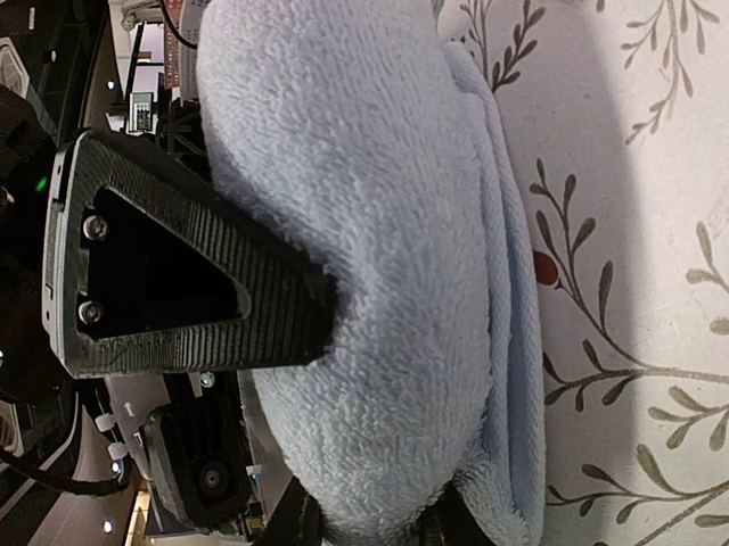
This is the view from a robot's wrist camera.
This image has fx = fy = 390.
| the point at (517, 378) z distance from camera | 87 millimeters |
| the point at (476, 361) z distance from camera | 72 millimeters |
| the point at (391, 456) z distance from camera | 65 millimeters |
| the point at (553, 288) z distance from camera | 82 millimeters |
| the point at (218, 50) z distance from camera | 60 millimeters |
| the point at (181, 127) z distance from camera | 2195 millimeters |
